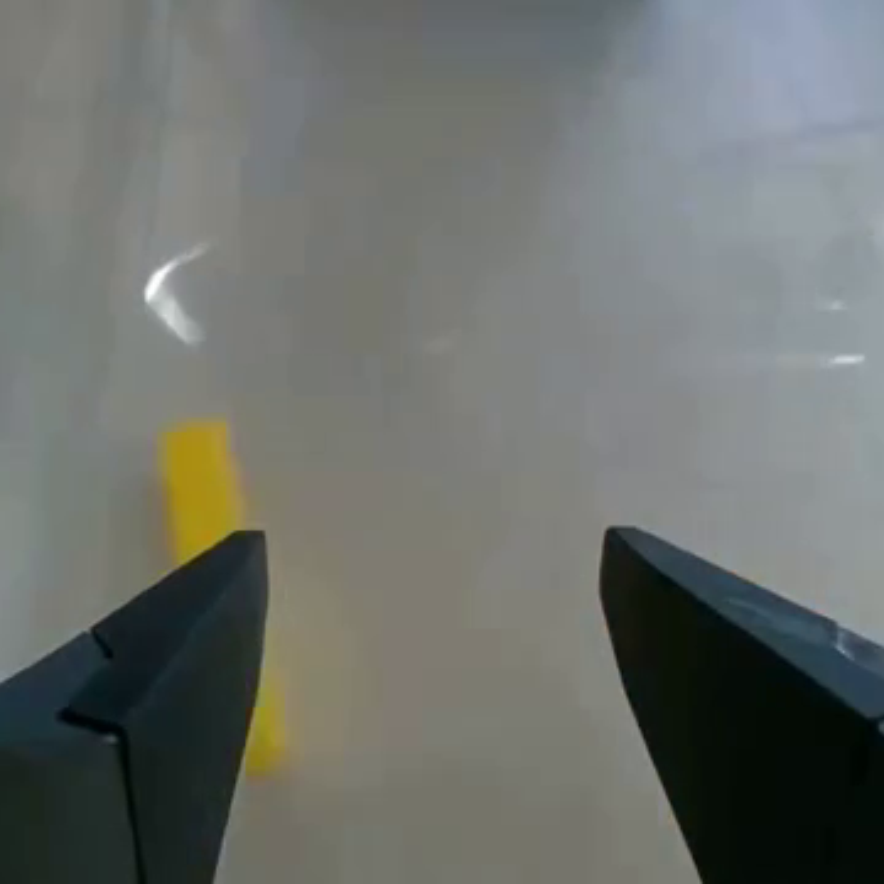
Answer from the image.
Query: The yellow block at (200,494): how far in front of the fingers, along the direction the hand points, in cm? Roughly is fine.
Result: 6
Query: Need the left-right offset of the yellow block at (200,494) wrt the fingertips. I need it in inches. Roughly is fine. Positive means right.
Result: -2
